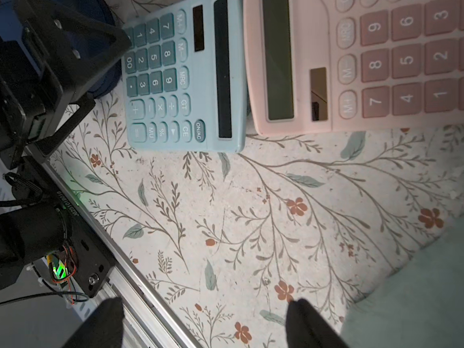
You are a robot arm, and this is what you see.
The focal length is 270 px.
### Suppose a hand passes sideways just in front of the lens, blocking the blue calculator at (185,65) later than the pink calculator at (377,33). From which side, left or right, did it enter?
right

### Does hugging the left side of the frame give less or more clearance from the pink calculator at (377,33) than hugging the right side?
more

